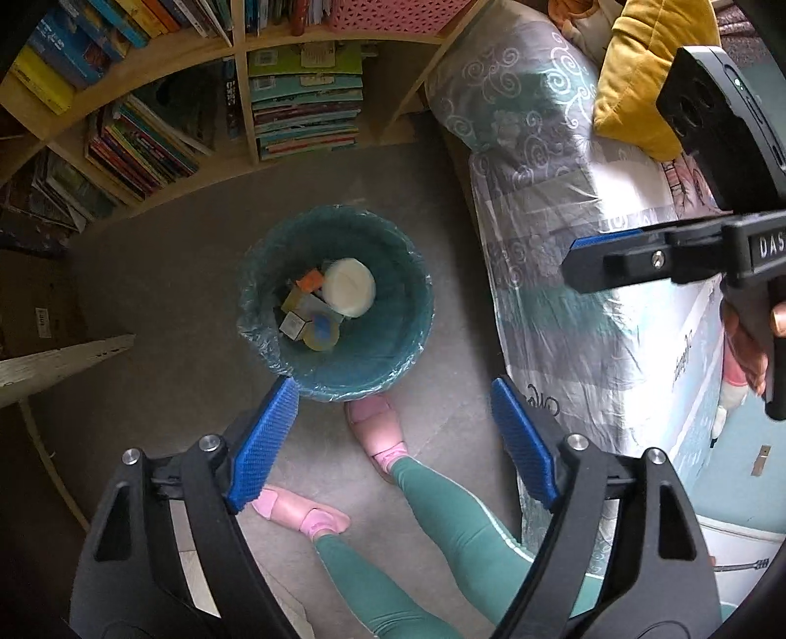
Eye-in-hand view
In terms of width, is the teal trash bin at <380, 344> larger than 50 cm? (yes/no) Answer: no
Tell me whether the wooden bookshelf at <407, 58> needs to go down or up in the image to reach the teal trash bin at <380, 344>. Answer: down
